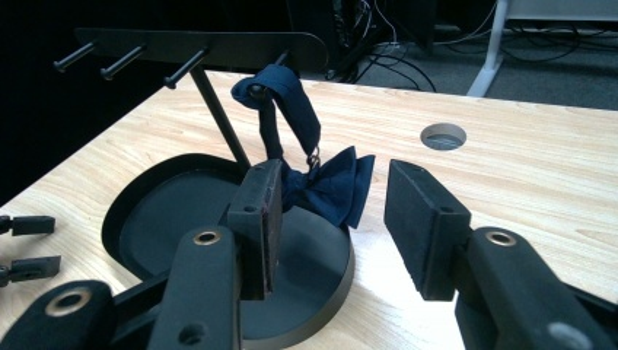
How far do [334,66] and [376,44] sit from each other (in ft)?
1.45

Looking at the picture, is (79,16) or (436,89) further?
(436,89)

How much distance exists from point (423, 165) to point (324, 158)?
0.11 m

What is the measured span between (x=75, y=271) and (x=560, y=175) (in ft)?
1.68

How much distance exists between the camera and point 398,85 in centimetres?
157.5

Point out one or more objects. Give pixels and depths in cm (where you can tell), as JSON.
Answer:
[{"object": "black metal T-shaped hanging stand", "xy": [219, 47], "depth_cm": 21.3}, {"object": "navy-blue fabric bow tie", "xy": [331, 187]}]

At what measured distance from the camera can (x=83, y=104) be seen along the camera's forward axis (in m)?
0.92

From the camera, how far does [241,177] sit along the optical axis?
38.4 centimetres

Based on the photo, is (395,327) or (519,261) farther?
(395,327)

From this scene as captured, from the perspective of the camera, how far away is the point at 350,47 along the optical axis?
1.73 m

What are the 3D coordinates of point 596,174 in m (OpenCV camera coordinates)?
(0.265, 0.000, 0.289)

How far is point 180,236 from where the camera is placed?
347 mm

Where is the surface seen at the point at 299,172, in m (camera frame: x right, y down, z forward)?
(-0.007, -0.001, 0.248)

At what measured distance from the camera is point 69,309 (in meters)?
0.05

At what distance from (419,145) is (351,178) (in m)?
0.19

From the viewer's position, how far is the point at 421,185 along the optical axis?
0.281 feet

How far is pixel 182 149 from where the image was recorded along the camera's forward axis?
471 millimetres

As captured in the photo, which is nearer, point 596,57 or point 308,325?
point 308,325
